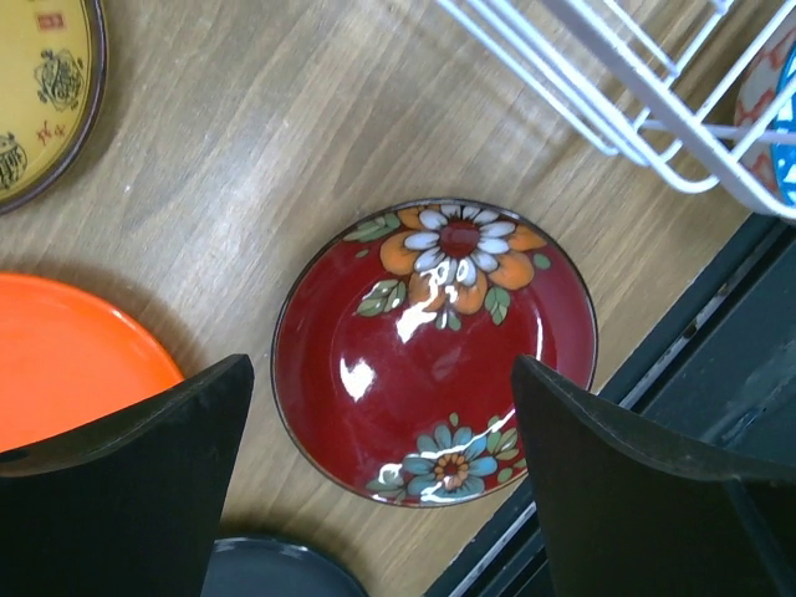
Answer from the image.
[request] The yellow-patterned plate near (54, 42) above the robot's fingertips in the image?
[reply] Yes.
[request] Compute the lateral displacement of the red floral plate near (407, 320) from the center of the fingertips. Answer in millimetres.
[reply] Roughly 9 mm right for the red floral plate near (407, 320).
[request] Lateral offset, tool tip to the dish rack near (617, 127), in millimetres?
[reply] Looks like 74 mm right.
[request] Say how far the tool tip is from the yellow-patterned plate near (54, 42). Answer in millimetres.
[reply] About 182 mm straight-line.
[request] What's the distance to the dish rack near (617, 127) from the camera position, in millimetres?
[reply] Its depth is about 151 mm.
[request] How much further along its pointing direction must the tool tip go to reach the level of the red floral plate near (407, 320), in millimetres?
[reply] 66 mm more.
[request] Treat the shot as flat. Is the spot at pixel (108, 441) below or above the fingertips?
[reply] In the shot, the spot at pixel (108, 441) is below the fingertips.
